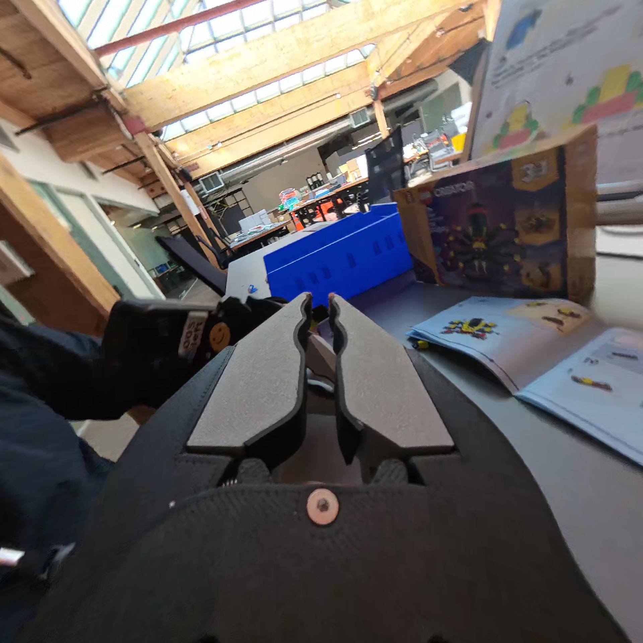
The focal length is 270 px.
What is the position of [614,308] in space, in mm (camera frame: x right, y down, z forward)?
(252, -11, 232)

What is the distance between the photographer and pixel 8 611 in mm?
178

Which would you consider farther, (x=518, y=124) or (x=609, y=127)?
(x=518, y=124)

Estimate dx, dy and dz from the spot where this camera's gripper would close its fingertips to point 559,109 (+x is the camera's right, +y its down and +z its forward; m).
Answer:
(0.246, -0.205, 0.126)

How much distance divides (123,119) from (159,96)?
2.172ft

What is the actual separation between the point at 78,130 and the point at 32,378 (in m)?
5.660

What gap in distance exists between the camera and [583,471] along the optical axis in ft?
0.482

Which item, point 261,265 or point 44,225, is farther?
point 261,265

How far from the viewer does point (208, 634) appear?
37 mm

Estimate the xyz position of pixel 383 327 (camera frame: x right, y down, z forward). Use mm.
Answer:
(81, 8, 350)

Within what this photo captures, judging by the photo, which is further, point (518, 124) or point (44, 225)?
point (44, 225)

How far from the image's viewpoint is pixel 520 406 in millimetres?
192

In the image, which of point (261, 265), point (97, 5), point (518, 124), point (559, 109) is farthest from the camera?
point (97, 5)

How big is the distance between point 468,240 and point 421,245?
0.074 meters

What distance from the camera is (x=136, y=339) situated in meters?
0.174

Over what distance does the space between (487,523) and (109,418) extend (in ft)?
1.546

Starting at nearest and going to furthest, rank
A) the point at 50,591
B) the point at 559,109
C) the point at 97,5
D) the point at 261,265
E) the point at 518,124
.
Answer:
the point at 50,591
the point at 559,109
the point at 518,124
the point at 261,265
the point at 97,5

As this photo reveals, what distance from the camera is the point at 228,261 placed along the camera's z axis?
4.018 m

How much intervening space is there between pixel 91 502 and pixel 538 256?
1.569ft

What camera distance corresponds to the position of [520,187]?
0.238 metres

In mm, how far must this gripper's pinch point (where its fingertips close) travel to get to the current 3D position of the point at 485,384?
162

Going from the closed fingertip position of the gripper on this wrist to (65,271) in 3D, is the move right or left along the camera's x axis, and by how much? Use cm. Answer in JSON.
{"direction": "left", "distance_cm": 77.9}

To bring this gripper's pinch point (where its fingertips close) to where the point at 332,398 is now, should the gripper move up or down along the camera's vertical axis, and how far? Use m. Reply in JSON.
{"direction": "down", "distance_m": 0.069}

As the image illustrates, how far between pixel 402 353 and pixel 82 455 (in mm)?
359

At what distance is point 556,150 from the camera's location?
20.6cm

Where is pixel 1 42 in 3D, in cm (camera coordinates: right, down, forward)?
(-322.4, -281.0, 271.6)

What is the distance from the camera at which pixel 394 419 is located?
7.1 centimetres
